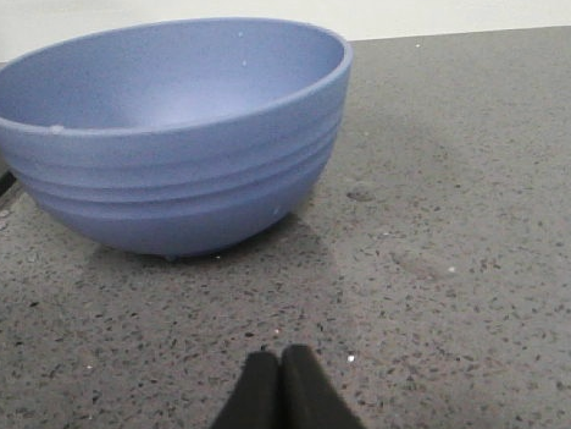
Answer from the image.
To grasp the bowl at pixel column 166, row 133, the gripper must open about 11.7 centimeters.
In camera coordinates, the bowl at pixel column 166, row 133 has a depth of 18.1 centimeters.
